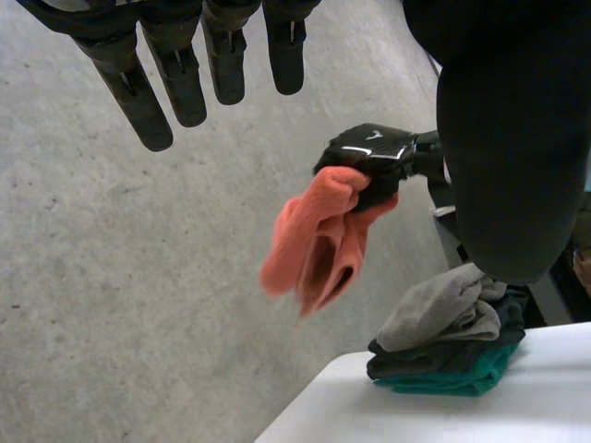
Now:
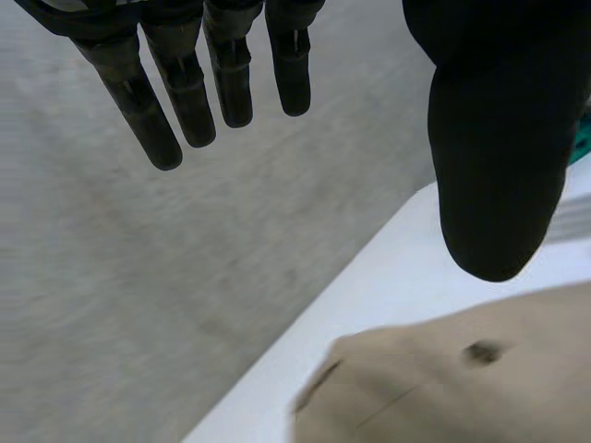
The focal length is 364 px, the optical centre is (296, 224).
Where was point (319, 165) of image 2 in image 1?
[245, 322]
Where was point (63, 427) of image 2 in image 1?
out of view
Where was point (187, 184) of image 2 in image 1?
[96, 334]
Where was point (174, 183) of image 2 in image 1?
[81, 332]
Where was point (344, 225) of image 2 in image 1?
[260, 391]
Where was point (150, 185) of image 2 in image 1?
[49, 332]
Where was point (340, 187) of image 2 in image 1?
[262, 348]
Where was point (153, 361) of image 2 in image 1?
out of view
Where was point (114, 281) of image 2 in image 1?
out of view
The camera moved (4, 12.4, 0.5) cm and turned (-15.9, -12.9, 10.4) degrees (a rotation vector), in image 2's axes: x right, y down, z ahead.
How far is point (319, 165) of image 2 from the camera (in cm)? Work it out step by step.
Same point in image 1: (245, 322)
Lens distortion: small
With the camera's turn undone = (245, 322) rotated by (15.9, 12.9, -10.4) degrees = (337, 219)
Disparity in y = 219 - 165 = 54 px
Pixels from centre = 219 - 224 = -5 px
Depth = (focal length · move down - pixels from centre · move ahead) / disparity = (364 · 12.4 - (-5) · 0.5) / 54 = (4513.6 - (-2.5)) / 54 = 4516.1 / 54 = 83.6 cm
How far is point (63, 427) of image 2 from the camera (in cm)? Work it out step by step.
Same point in image 1: out of view, so can't triangulate
Estimated depth ≈ 52.2 cm
